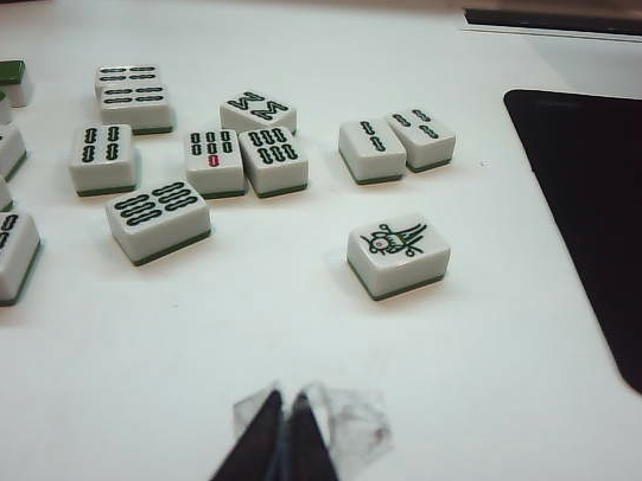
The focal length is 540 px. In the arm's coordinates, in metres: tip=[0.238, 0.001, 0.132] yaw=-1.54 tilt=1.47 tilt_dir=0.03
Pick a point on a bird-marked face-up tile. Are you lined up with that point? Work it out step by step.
Bird-marked face-up tile: pixel (396, 254)
Spot straight below the gripper: below the image
Gap right in the image ~ 0.038 m
Gap up in the image ~ 0.145 m
Image right, in the arm's axes = (cos(yaw), sin(yaw)) = (cos(-1.54), sin(-1.54)) = (0.031, -1.000)
Image up, in the arm's axes = (-sin(yaw), cos(yaw)) = (1.000, 0.031)
Move = gap right * image right + gap up * image up = 0.038 * (0.031, -1.000) + 0.145 * (1.000, 0.031) = (0.146, -0.034) m
Target = tip + move = (0.238, 0.001) + (0.146, -0.034) = (0.384, -0.033) m
Distance to move = sqrt(0.146**2 + (-0.034)**2) = 0.150 m
Lined up (within 0.02 m)? 0.150 >= 0.02, so no
